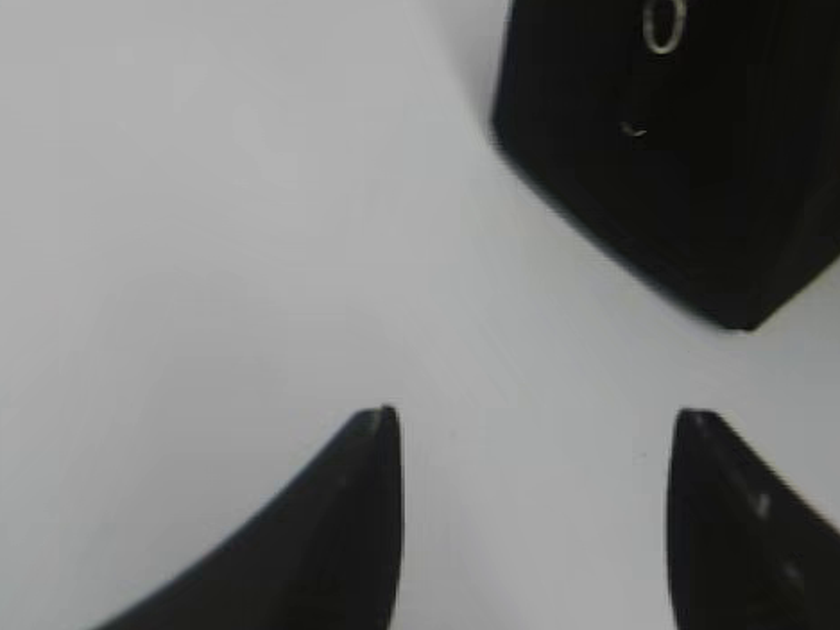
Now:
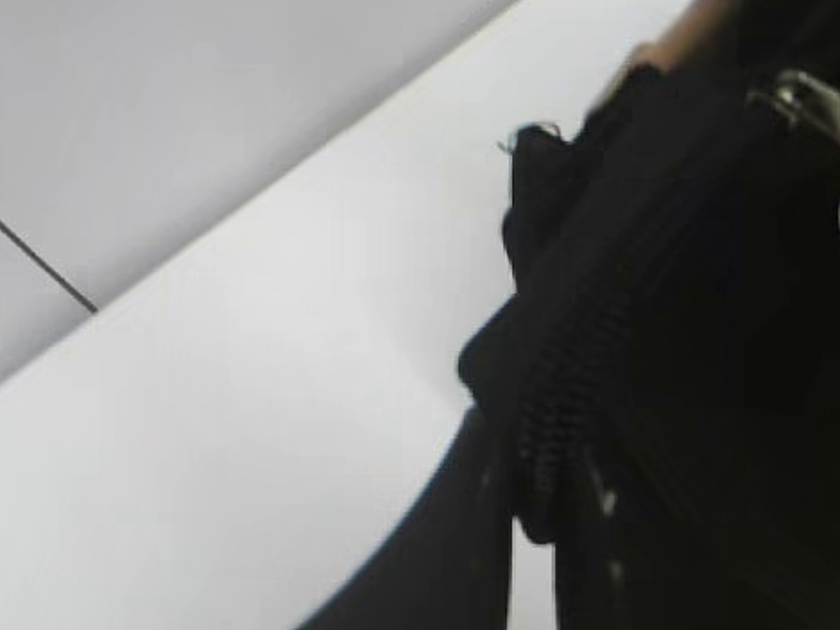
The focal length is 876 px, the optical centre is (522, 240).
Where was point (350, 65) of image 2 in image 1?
out of view
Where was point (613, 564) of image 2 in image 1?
on the gripper
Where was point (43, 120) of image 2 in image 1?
out of view
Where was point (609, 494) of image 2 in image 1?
on the gripper
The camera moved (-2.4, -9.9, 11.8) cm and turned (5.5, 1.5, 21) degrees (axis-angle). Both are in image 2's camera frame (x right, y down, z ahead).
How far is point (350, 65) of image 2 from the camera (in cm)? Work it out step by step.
In image 1: out of view, so can't triangulate
Depth: about 51.0 cm
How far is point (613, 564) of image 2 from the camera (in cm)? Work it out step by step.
In image 1: it moves with the camera, so can't triangulate
Depth: about 8.0 cm
